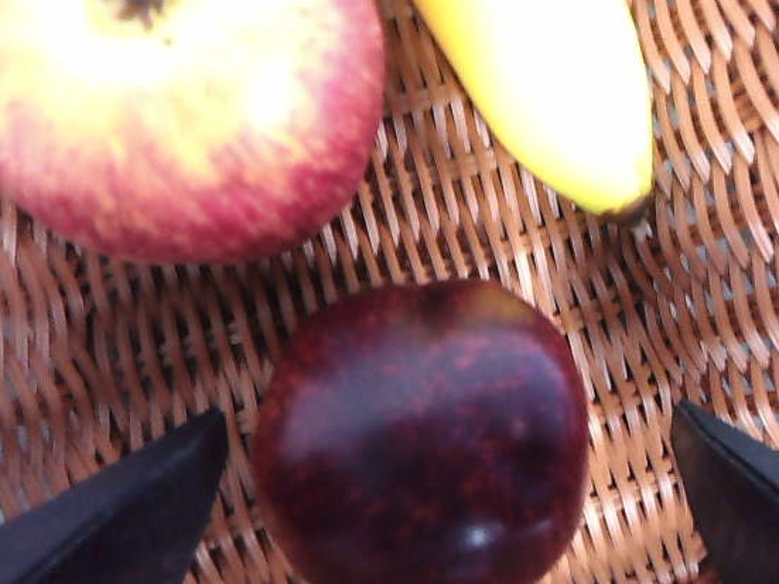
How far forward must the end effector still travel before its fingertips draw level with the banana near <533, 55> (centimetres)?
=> I'd say 3.3 centimetres.
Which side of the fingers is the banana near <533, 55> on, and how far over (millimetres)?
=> About 16 millimetres to the right.
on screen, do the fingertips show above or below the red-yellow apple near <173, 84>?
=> In the photo, the fingertips are below the red-yellow apple near <173, 84>.
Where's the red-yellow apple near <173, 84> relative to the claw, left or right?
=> Left, judging by the image.
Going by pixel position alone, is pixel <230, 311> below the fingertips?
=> No.
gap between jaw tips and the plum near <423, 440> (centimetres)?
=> About 2.5 centimetres straight-line.
